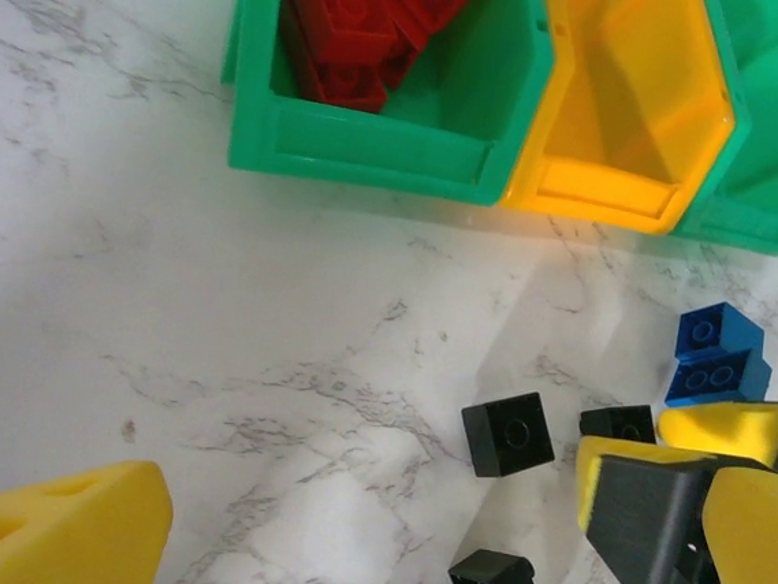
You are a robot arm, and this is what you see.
My fingers reach the red lego at (x=346, y=30) once I move 4 cm to the left, 7 cm up and 17 cm forward.
In this image, the yellow bin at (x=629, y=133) sits on the gripper's right.
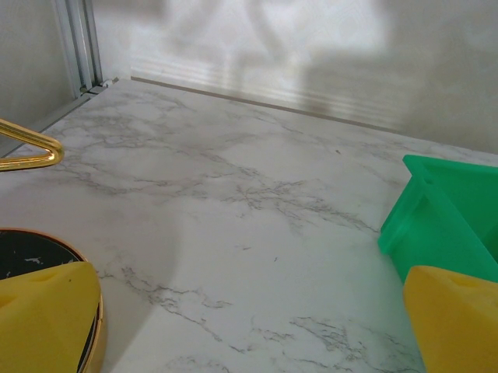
In this image, the green bin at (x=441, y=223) sits on the gripper's right.
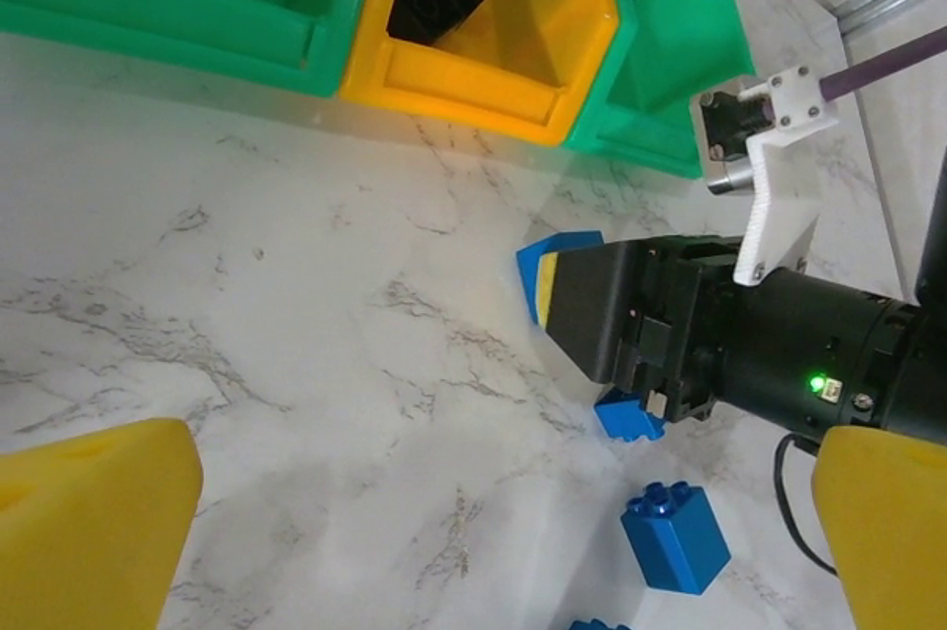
In this image, the green bin at (x=267, y=14) sits on the gripper's left.
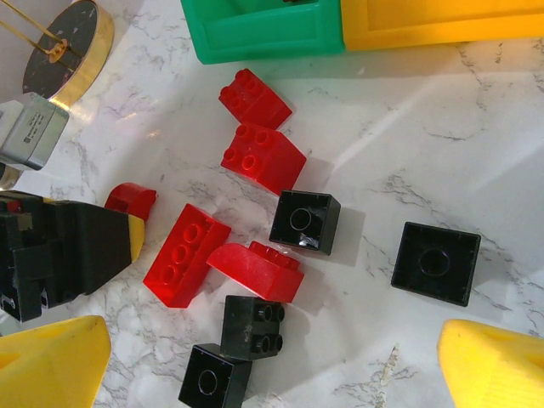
In this image, the red lego at (x=178, y=271) sits on the gripper's left.
